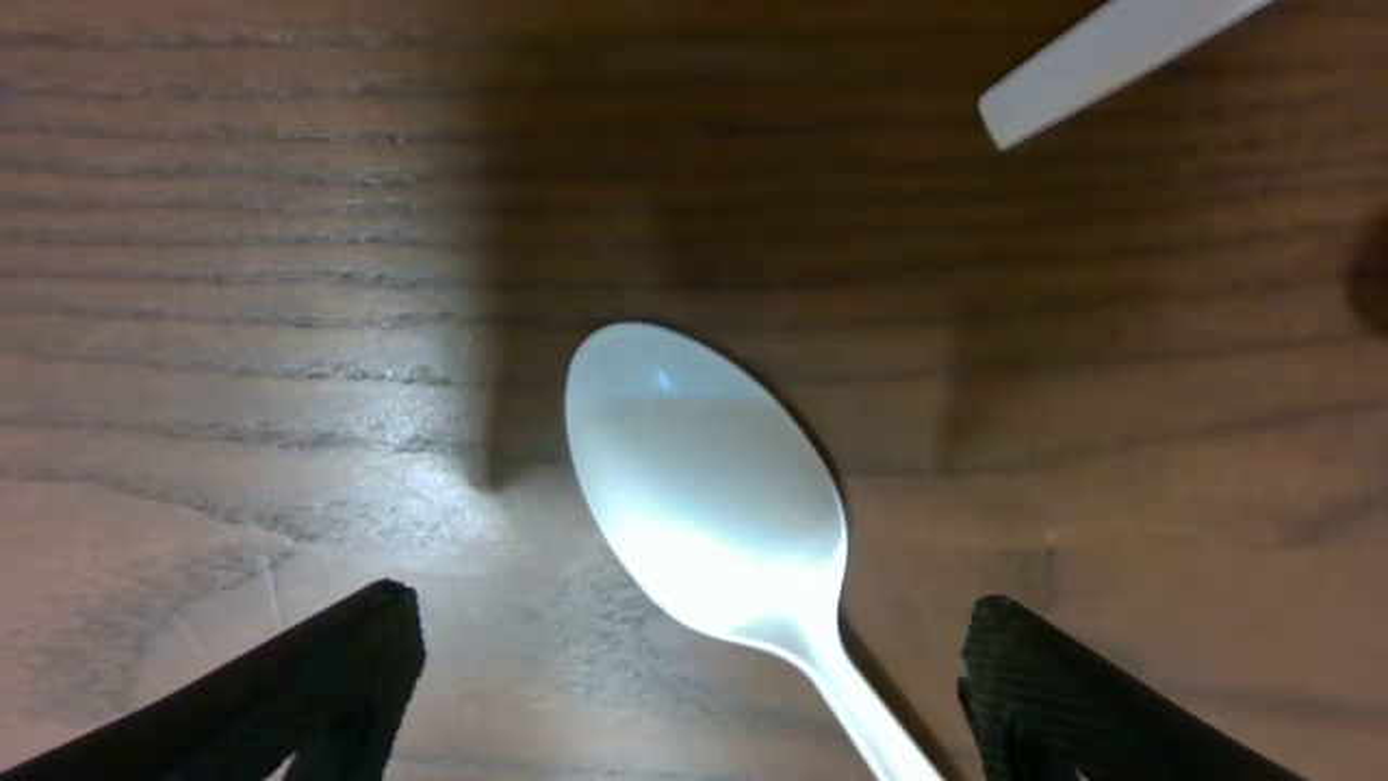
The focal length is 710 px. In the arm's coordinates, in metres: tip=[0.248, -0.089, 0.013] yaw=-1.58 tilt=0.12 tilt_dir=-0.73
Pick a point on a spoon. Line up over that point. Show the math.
Spoon: pixel (710, 495)
Where the gripper would land: (675, 543)
Offset right in the picture ≈ 0.006 m
Offset up in the picture ≈ 0.009 m
Picture right, in the arm's axes = (cos(yaw), sin(yaw)) = (cos(-1.58), sin(-1.58)) = (-0.009, -1.000)
Picture up, in the arm's axes = (-sin(yaw), cos(yaw)) = (1.000, -0.009)
Move = offset right × picture right + offset up × picture up = 0.006 × (-0.009, -1.000) + 0.009 × (1.000, -0.009) = (0.009, -0.006) m
Target = tip + move = (0.248, -0.089) + (0.009, -0.006) = (0.257, -0.095) m
Distance to move = √(0.009² + (-0.006)²) = 0.011 m
Lined up before the move (within 0.02 m)? 0.011 < 0.02, so yes
